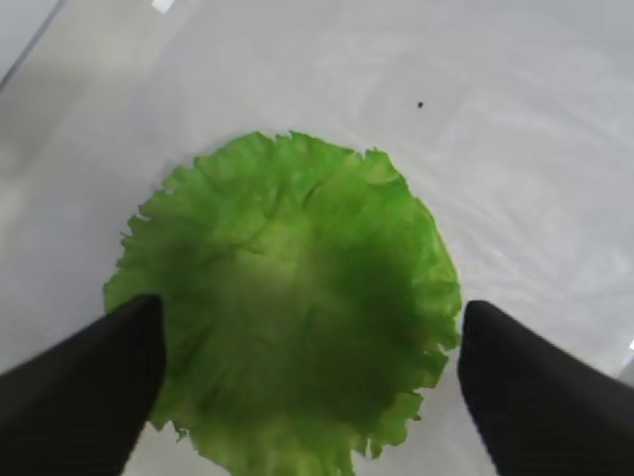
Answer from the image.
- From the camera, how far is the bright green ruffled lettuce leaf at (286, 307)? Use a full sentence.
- From where the picture was taken, the bright green ruffled lettuce leaf at (286, 307) is about 165 mm away.
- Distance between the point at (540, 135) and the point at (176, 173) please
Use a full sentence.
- The distance separating the point at (540, 135) and the point at (176, 173) is roughly 131 mm.
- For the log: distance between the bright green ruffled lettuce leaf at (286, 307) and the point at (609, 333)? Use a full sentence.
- In the real scene, the bright green ruffled lettuce leaf at (286, 307) and the point at (609, 333) are separated by 110 mm, point to point.
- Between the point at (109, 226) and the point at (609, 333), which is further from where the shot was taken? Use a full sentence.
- Looking at the point at (609, 333) and the point at (109, 226), the one further back is the point at (109, 226).
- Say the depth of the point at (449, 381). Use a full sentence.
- The point at (449, 381) lies at roughly 172 mm from the camera.
